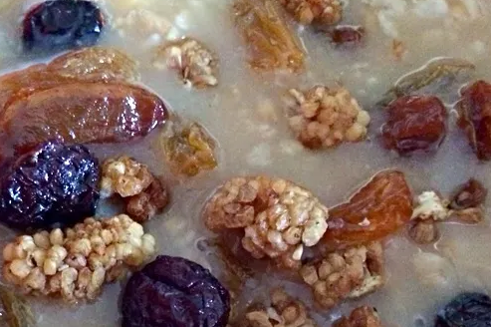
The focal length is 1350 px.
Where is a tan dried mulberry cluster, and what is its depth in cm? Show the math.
Pixel: (77, 258)
Endpoints: (3, 274), (154, 240)
Size in pixels = √((154 − 3)² + (274 − 240)²) = 155 px
Physical size ≈ 1.8 cm
Distance = focal length × physical size ÷ size in pixels = 1350 × 1.8 ÷ 155 = 15.7 cm
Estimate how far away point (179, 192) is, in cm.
16.8
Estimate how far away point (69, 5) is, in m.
0.176
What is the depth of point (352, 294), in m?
0.160
